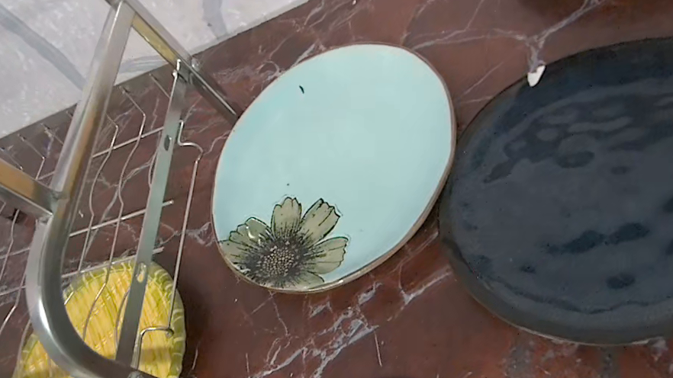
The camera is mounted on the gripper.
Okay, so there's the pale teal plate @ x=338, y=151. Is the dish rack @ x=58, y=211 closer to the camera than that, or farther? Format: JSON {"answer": "closer"}
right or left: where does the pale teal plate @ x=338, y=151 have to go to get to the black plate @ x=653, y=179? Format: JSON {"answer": "right"}
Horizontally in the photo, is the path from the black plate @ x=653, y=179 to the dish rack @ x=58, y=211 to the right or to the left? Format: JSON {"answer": "left"}
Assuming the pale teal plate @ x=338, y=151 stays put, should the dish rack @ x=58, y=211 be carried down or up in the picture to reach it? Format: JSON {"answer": "up"}
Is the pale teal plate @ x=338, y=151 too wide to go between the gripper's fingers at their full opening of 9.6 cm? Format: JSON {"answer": true}
